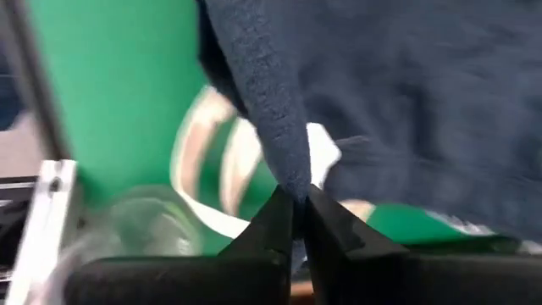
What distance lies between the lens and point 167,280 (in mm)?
34

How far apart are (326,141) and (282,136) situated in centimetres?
10.1

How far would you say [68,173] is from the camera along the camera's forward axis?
7.67 inches

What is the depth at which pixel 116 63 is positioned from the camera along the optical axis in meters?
0.178

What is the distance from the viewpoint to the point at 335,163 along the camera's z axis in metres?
0.204

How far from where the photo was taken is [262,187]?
0.221 meters

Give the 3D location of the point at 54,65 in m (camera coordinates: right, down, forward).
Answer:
(-0.138, -0.056, 0.174)

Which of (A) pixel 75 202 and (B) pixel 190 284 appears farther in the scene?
(A) pixel 75 202

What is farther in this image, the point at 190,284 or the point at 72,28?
the point at 72,28

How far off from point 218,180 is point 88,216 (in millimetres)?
103

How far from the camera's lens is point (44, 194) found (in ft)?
0.613

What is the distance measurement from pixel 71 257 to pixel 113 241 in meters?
0.026

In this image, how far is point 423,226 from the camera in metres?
0.258

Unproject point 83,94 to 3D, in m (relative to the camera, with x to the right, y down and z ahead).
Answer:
(-0.125, -0.039, 0.182)

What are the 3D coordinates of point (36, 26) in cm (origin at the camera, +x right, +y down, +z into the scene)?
(-14.2, -7.7, 16.5)

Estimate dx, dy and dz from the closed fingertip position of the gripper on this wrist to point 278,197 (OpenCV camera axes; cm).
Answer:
(-0.8, -0.4, -2.0)

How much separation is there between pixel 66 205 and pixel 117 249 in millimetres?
48

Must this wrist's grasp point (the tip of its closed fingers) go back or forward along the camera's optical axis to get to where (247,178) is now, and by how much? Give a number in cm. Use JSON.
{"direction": "forward", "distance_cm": 10.5}

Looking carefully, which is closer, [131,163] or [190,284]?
[190,284]

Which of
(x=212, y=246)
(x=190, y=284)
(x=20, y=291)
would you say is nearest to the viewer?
(x=190, y=284)

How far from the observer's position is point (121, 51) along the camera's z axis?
176 millimetres

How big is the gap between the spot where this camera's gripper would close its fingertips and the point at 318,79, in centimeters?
10.3

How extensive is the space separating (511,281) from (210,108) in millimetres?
178

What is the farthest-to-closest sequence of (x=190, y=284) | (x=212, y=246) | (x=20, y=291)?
1. (x=212, y=246)
2. (x=20, y=291)
3. (x=190, y=284)

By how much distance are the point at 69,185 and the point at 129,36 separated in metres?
0.112

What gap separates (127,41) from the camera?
17.4cm

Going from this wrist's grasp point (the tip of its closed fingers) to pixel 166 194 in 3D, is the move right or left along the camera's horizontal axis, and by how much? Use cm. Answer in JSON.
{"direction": "left", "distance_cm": 8.7}
